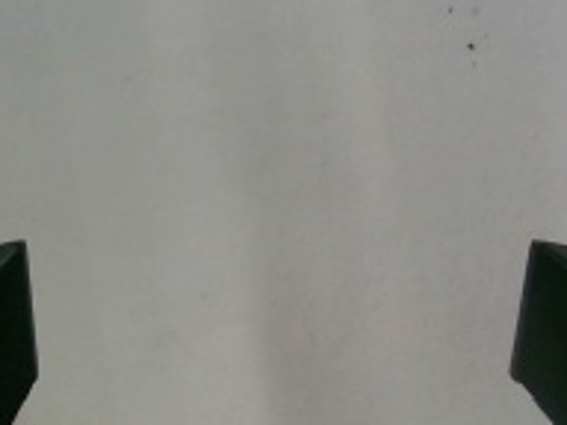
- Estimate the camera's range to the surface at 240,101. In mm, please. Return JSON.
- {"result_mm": 210}
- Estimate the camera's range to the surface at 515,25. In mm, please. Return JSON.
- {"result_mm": 211}
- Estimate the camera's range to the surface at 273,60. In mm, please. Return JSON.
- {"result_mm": 209}
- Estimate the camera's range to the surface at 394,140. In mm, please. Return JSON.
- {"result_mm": 213}
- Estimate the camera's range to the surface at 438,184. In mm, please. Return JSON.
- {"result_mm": 215}
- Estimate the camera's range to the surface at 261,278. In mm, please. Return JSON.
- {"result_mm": 216}
